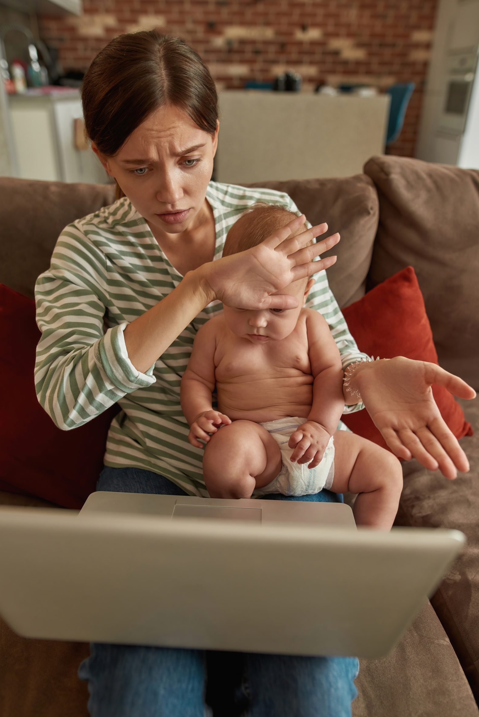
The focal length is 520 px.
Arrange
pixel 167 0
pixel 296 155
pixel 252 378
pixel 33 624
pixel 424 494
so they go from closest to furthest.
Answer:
pixel 33 624 < pixel 252 378 < pixel 424 494 < pixel 296 155 < pixel 167 0

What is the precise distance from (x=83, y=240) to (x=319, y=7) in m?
5.22

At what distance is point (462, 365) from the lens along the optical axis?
1589 millimetres

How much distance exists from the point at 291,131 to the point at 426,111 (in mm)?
2266

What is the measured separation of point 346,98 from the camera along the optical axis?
3.99 m

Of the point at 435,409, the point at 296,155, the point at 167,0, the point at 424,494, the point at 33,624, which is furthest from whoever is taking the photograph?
the point at 167,0

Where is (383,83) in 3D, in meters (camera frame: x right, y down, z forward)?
(1.48, -2.83, 5.42)

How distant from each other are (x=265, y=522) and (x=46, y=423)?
2.12 ft

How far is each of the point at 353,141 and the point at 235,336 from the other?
12.0ft

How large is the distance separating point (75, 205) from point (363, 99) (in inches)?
133

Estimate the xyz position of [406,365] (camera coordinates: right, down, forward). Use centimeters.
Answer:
(26, 1, 83)

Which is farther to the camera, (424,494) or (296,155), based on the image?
(296,155)

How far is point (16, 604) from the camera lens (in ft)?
1.93

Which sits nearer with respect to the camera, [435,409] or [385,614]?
[385,614]

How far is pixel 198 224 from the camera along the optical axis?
1.13 m

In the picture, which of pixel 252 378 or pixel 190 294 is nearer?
pixel 190 294

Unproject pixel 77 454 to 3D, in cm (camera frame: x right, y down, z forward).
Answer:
(-36, 21, 115)

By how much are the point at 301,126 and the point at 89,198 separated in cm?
316

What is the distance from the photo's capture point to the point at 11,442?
3.68 feet

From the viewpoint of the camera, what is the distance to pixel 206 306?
1073 millimetres

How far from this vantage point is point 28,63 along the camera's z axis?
14.9 ft

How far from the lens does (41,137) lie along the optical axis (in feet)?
11.7

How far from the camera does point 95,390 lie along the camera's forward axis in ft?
2.78
